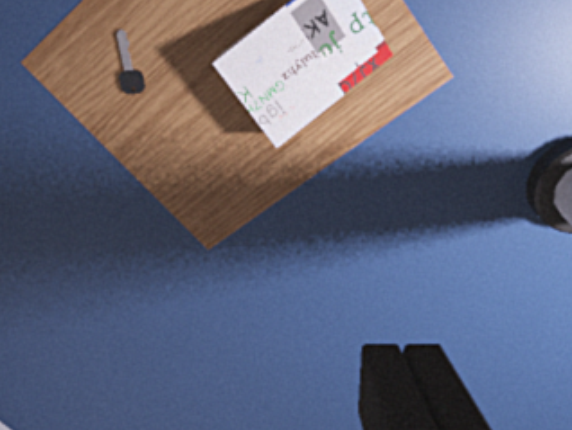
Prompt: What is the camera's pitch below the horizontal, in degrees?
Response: 61

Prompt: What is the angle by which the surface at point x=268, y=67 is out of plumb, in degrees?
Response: 72

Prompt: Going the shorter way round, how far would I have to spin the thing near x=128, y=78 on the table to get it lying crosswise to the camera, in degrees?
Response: 86

